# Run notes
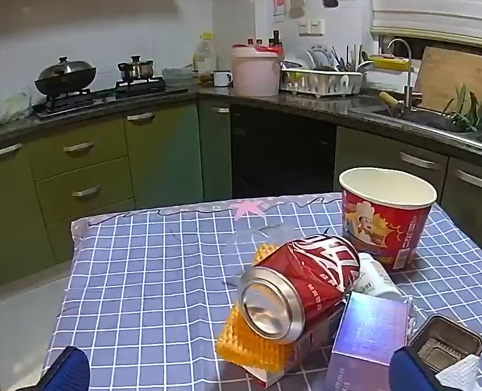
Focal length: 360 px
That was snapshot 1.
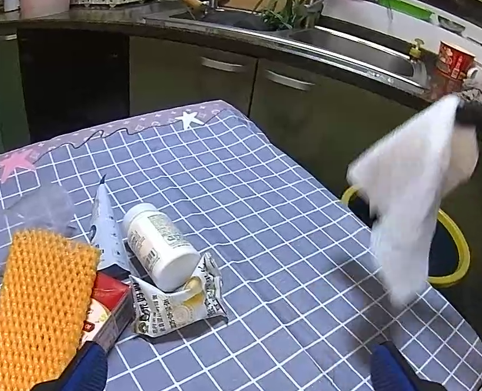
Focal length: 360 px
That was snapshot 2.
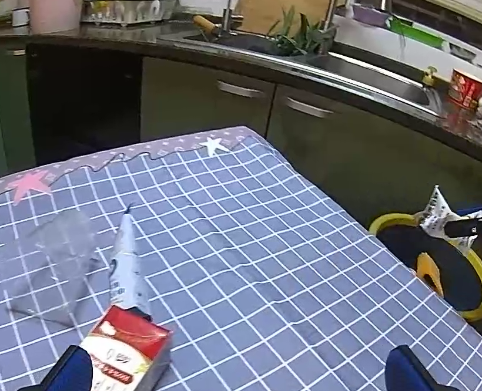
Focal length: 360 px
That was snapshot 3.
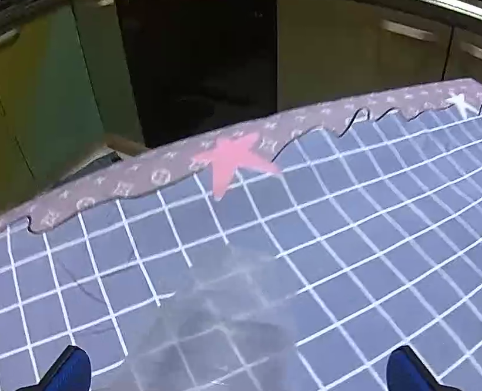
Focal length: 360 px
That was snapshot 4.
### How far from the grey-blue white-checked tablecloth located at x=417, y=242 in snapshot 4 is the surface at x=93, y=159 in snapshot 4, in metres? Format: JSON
{"value_m": 1.571}

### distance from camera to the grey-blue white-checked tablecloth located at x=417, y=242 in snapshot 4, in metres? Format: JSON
{"value_m": 0.212}

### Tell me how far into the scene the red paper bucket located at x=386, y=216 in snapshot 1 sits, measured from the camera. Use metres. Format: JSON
{"value_m": 0.410}

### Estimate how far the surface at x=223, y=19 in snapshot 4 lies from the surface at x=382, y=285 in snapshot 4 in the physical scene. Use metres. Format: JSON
{"value_m": 0.878}

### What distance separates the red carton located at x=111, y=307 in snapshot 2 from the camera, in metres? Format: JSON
{"value_m": 0.247}

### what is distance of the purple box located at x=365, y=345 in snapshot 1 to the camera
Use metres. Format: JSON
{"value_m": 0.235}

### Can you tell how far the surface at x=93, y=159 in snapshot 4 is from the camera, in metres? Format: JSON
{"value_m": 1.558}

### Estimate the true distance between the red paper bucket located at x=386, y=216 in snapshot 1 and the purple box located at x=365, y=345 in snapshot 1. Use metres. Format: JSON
{"value_m": 0.211}

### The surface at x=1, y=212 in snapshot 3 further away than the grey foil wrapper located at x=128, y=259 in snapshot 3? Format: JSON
{"value": true}

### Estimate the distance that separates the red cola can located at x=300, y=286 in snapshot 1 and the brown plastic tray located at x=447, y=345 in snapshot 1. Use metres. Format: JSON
{"value_m": 0.200}

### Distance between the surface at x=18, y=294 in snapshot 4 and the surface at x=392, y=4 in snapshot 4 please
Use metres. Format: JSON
{"value_m": 0.765}

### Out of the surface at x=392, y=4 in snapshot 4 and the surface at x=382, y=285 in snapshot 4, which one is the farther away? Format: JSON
{"value": "surface at x=392, y=4 in snapshot 4"}

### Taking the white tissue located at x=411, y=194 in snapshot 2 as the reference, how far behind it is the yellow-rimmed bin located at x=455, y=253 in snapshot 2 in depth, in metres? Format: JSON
{"value_m": 0.261}

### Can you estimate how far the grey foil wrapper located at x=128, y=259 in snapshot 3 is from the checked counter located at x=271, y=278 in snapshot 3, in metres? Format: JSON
{"value_m": 0.138}

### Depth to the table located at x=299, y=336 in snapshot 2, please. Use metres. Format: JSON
{"value_m": 0.291}

